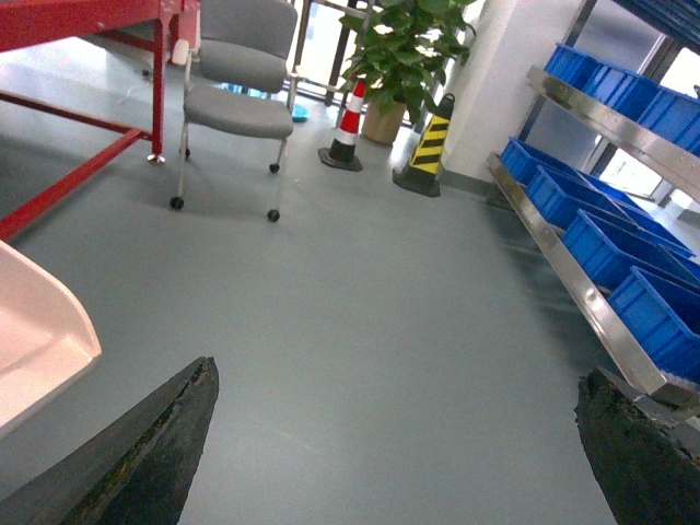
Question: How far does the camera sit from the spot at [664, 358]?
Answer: About 139.6 centimeters

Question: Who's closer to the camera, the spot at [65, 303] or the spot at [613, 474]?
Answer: The spot at [613, 474]

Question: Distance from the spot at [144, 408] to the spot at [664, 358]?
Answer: About 168.9 centimeters

